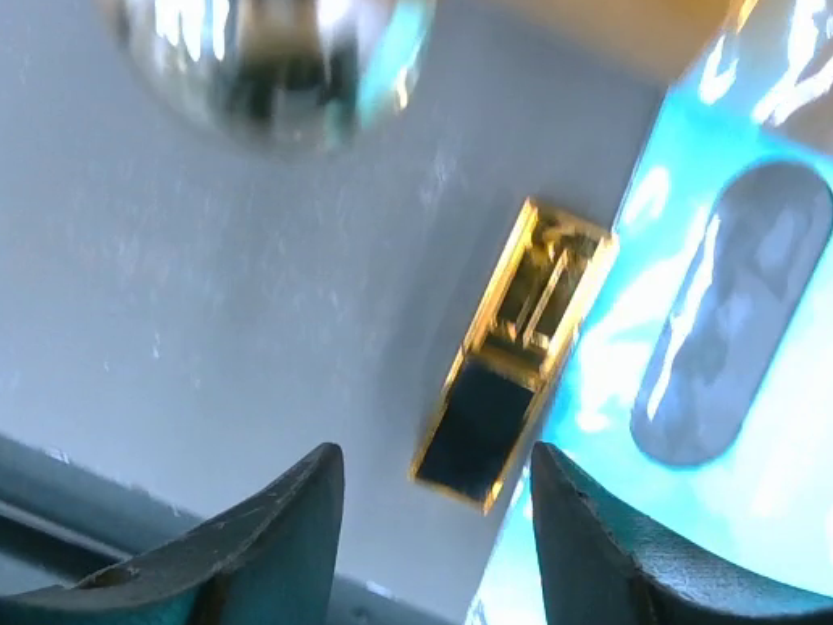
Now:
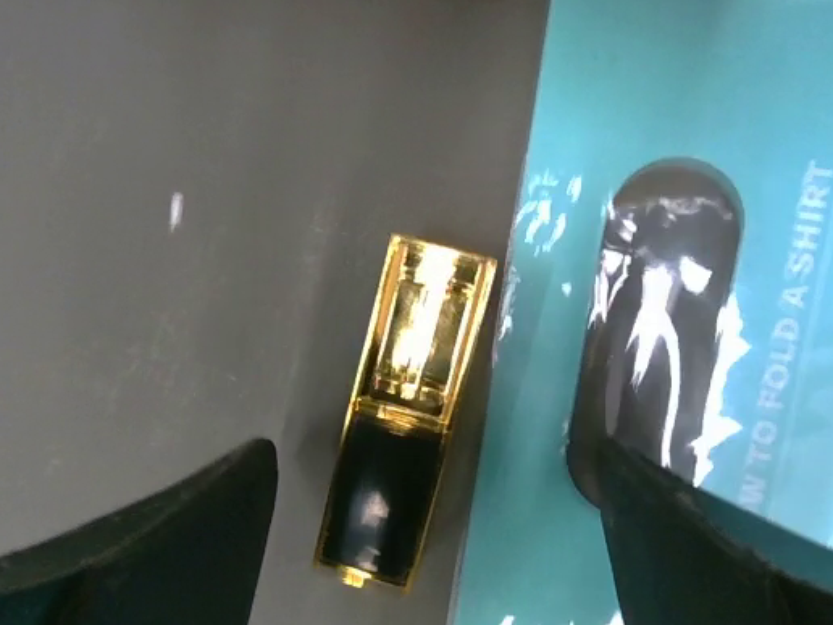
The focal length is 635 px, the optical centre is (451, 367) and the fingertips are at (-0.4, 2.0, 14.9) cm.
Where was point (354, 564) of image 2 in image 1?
[443, 481]
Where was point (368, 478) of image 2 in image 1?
[469, 411]
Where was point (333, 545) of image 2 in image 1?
[428, 463]
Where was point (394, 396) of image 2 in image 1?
[503, 342]
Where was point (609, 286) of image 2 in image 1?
[702, 270]
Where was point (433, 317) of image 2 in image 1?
[549, 279]
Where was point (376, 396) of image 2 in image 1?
[488, 340]
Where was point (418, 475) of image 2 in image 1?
[511, 415]
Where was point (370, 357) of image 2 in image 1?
[489, 304]
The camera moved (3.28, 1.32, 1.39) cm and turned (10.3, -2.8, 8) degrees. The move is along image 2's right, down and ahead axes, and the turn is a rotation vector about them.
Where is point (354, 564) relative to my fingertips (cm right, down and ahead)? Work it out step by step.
Match in image 1: (443, 481)
Lens distortion: small
Corrected for the turn = (443, 481) rotated by (-10.3, 2.8, -8) degrees = (499, 602)
Disparity in x = 499 - 354 = 145 px
Pixels from centre = 499 - 451 = 48 px
Depth = (focal length * move right - pixels from centre * move ahead) / disparity = (635 * 3.28 - 48 * 1.39) / 145 = (2082.8 - 66.72) / 145 = 2016.08 / 145 = 13.9 cm
Right of the camera = (x - centre x) * depth / focal length = (354 - 451) * 13.9 / 635 = -2.1 cm
Down from the camera = (y - centre y) * depth / focal length = (564 - 367) * 13.9 / 635 = 4.3 cm
Offset = (right, down, depth) - fingertips = (-2.1, 4.3, 13.9) - (-0.4, 2.0, 14.9) = (-1.7, 2.3, -1.0) cm
Is that point where the fingertips would close? yes
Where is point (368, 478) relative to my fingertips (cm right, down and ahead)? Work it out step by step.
Match in image 1: (469, 411)
Lens distortion: small
Corrected for the turn = (469, 411) rotated by (-10.3, 2.8, -8) degrees = (515, 523)
Disparity in x = 515 - 368 = 147 px
Pixels from centre = 515 - 451 = 64 px
Depth = (focal length * move right - pixels from centre * move ahead) / disparity = (635 * 3.28 - 64 * 1.39) / 147 = (2082.8 - 88.96) / 147 = 1993.84 / 147 = 13.6 cm
Right of the camera = (x - centre x) * depth / focal length = (368 - 451) * 13.6 / 635 = -1.8 cm
Down from the camera = (y - centre y) * depth / focal length = (478 - 367) * 13.6 / 635 = 2.4 cm
Offset = (right, down, depth) - fingertips = (-1.8, 2.4, 13.6) - (-0.4, 2.0, 14.9) = (-1.4, 0.4, -1.3) cm
Is that point where the fingertips would close? yes
